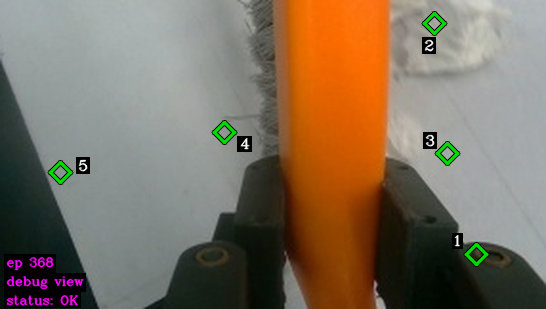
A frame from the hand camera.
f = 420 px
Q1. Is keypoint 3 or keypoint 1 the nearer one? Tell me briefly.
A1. That's keypoint 1.

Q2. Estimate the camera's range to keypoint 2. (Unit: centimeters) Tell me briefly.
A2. 20.5 cm or so.

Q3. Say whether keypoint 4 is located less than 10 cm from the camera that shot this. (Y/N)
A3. N

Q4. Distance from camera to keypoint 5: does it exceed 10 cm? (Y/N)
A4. Y

